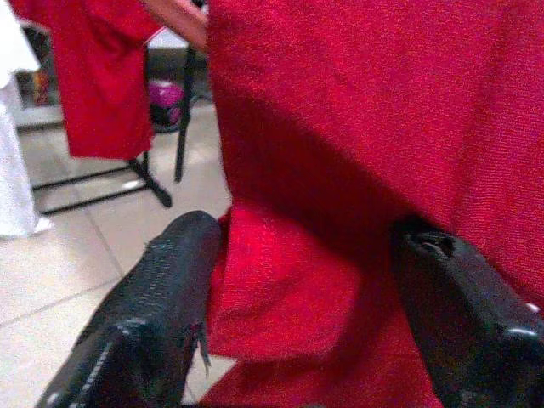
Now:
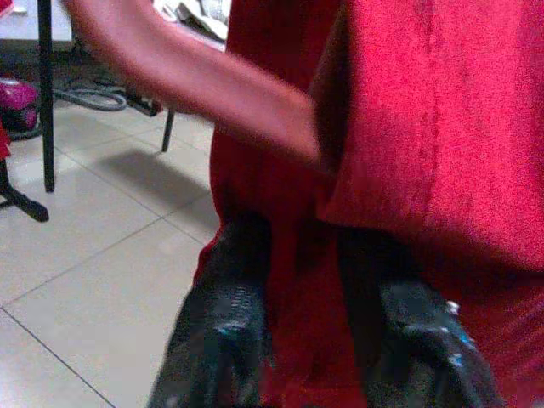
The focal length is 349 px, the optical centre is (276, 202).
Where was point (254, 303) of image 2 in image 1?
on the gripper
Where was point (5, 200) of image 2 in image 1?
[144, 183]
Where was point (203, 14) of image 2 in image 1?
hidden
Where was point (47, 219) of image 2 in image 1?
[171, 205]
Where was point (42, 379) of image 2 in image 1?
hidden
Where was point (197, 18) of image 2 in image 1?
hidden
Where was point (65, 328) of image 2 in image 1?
hidden
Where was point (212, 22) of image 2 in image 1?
hidden
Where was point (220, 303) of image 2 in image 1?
on the gripper
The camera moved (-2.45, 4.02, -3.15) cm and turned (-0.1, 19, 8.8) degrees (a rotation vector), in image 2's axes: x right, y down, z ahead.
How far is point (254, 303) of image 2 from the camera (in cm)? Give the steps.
Same point in image 1: it moves with the camera, so can't triangulate
Estimated depth ≈ 6.1 cm
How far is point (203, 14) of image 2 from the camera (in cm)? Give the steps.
Same point in image 1: hidden, so can't triangulate
Estimated depth ≈ 74.8 cm
